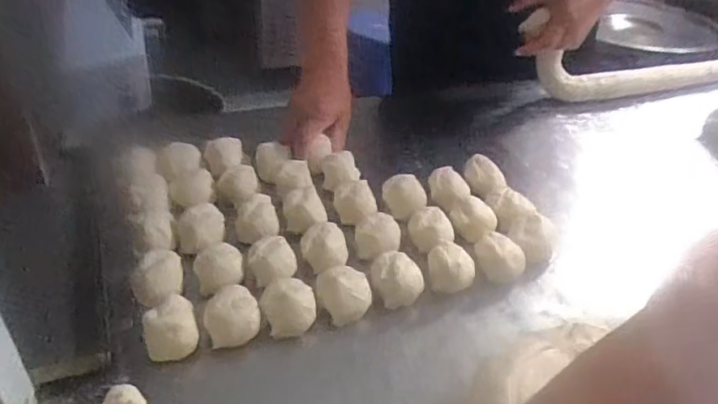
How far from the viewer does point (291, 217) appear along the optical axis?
644 millimetres

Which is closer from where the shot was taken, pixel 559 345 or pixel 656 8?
pixel 559 345

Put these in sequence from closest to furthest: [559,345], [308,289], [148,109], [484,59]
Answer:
[559,345] → [308,289] → [484,59] → [148,109]

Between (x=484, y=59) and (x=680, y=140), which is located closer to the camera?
(x=484, y=59)

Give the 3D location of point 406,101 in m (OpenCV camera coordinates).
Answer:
(0.076, -0.161, 0.940)

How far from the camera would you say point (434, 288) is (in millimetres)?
583

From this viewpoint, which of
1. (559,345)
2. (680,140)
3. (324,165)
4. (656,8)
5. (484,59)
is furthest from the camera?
(656,8)

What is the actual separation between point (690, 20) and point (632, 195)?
165.0 cm

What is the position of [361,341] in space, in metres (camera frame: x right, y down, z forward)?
(0.003, 0.128, 0.539)

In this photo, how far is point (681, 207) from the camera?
118.6cm

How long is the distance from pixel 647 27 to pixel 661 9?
15.7 cm

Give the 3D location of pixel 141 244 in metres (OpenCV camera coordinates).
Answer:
(-0.219, 0.043, 0.590)

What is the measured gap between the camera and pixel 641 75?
104.3 cm

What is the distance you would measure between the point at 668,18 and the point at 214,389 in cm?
247.5

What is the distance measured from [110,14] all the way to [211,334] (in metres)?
0.883

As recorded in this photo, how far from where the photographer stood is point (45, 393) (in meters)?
0.455

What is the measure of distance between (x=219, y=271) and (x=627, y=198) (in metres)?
0.870

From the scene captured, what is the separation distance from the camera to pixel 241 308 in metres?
0.511

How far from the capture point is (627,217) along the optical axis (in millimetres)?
1146

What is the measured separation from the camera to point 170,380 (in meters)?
0.481

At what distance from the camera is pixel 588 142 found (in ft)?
3.258

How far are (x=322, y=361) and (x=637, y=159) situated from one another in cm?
82.8

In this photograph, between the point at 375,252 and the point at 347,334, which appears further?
the point at 375,252
